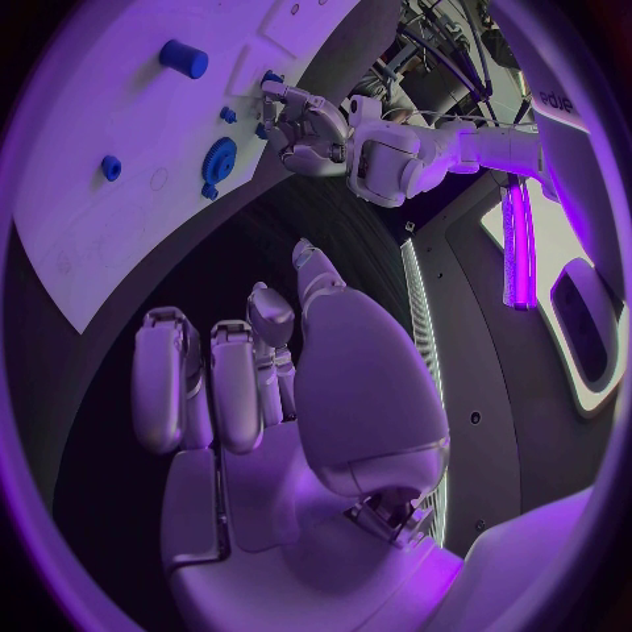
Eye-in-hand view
Would you say the spot at pixel <202, 145> or the spot at pixel <456, 246> is farther from the camera?
Answer:
The spot at pixel <456, 246>.
What's the straight distance from the spot at pixel <470, 298> over to the spot at pixel <208, 167>?
Answer:
2.07 m.
I'm trying to tell which is farther from the camera, the spot at pixel <420, 278> or the spot at pixel <470, 298>.
Answer:
The spot at pixel <420, 278>.
How far back from the lens is the spot at pixel <208, 167>?
Answer:
0.18 m.
Please report the distance between the lens and the spot at pixel <329, 184>.
Answer:
1.62 m.
i need the depth for the spot at pixel <350, 213>
Answer:
1.71 m.
I need the actual distance from the spot at pixel <456, 246> to the spot at pixel <420, 278>, not the on-screen one.
Answer:
0.60 m.
